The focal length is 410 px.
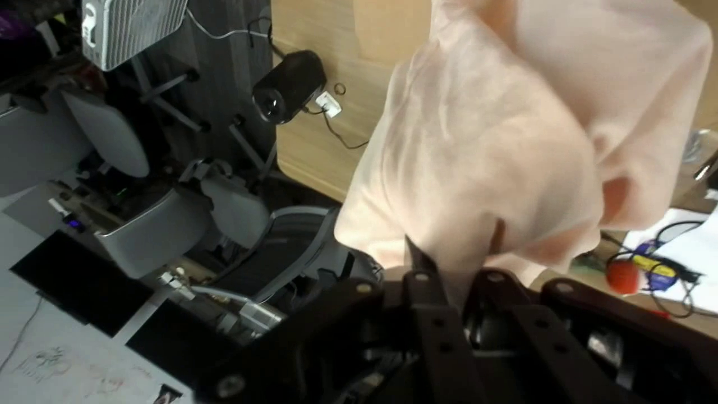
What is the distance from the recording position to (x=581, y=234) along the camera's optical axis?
5.66 inches

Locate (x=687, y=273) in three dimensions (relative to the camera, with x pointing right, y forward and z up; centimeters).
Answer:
(72.7, 91.4, -15.3)

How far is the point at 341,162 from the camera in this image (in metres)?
1.258

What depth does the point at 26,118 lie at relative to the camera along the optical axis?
2.190 meters

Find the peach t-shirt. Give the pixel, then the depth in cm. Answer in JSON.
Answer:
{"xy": [494, 152], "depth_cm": 13.1}

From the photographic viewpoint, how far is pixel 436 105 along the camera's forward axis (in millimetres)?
136

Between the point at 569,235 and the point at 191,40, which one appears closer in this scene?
the point at 569,235

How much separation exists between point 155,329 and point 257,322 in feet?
2.771

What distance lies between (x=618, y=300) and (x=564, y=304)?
1.5 cm

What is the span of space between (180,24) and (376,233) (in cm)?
261.8

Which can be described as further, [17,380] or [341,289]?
[17,380]

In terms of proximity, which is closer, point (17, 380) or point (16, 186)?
point (16, 186)

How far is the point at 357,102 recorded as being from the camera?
1.046 meters

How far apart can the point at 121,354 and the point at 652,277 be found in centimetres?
337.7

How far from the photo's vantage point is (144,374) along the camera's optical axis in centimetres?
304.7

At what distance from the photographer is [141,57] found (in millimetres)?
2705

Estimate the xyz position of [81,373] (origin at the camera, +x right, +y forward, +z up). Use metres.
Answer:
(-2.002, 2.957, -1.217)

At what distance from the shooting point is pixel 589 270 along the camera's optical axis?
1.039m
